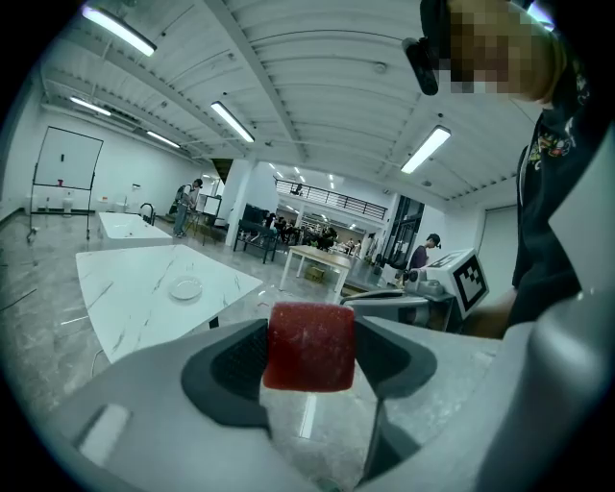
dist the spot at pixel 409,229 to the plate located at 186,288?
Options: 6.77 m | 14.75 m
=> 6.77 m
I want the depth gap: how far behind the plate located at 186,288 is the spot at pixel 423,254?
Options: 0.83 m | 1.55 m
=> 1.55 m
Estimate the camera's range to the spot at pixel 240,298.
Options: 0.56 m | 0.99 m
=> 0.56 m
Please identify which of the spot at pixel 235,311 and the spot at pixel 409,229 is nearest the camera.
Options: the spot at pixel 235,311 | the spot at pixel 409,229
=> the spot at pixel 235,311
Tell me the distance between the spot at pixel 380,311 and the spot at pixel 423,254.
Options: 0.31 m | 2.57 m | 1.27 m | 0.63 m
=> 2.57 m
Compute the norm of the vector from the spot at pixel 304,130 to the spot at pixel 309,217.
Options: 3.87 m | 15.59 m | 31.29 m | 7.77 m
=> 3.87 m
